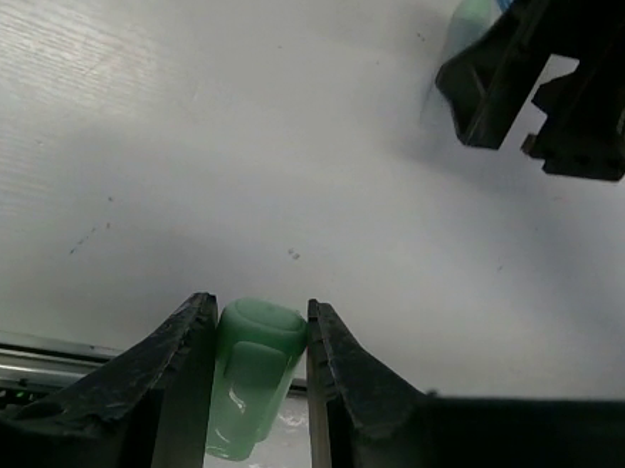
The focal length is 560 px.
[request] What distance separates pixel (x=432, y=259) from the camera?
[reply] Around 40.1 centimetres
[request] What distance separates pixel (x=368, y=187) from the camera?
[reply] Around 37.2 centimetres
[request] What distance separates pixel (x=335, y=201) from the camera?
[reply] Around 36.5 centimetres
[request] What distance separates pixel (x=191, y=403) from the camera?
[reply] Around 10.2 centimetres
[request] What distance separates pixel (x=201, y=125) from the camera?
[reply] Around 32.5 centimetres
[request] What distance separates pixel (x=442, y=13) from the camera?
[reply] Around 36.4 centimetres
